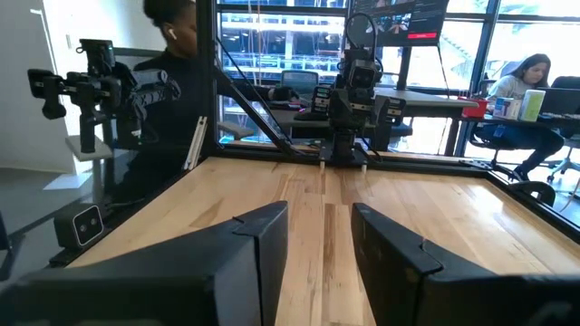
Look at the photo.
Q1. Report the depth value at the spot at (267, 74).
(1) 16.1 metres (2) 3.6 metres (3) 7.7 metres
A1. 2

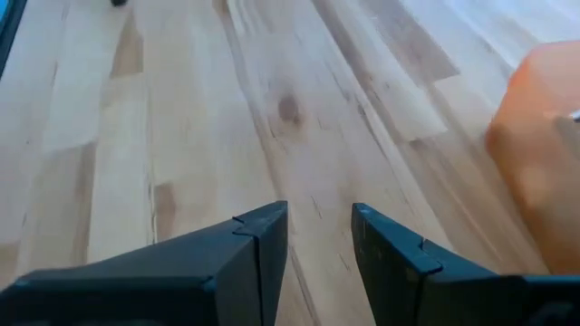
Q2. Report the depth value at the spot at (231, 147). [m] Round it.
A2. 0.2 metres

